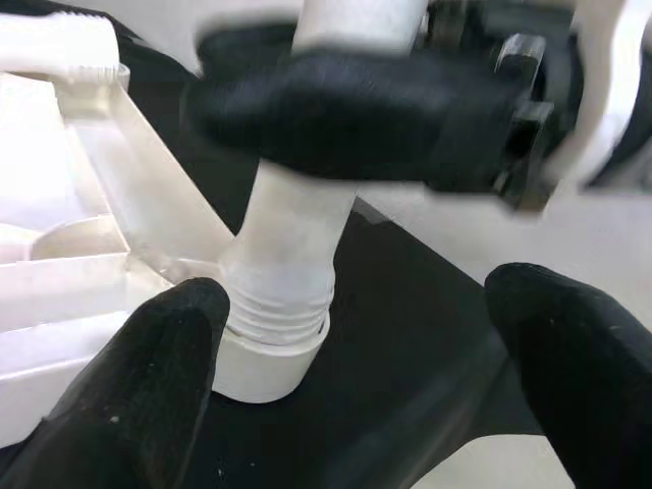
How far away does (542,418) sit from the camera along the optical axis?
7.6 centimetres

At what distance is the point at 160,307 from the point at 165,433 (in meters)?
0.022

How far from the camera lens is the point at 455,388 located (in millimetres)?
287

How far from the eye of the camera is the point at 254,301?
7.39 inches

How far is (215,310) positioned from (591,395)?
72 millimetres

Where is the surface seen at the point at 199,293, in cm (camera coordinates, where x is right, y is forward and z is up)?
(-2.7, 8.8, -1.1)

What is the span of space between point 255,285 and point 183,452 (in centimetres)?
11.7

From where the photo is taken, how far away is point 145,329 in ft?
0.226

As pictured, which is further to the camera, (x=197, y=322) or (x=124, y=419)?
(x=197, y=322)

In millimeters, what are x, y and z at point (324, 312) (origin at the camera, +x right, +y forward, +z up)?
(-2, 212, -35)

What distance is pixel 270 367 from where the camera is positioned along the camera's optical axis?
205 millimetres

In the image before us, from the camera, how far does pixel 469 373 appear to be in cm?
30.0

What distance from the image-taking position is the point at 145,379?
0.205 feet

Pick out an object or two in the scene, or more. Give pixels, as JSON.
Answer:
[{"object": "round corner socket", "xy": [260, 369]}]

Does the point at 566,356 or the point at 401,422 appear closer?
the point at 566,356

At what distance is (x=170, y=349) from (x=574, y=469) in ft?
0.229

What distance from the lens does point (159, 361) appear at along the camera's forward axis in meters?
0.066
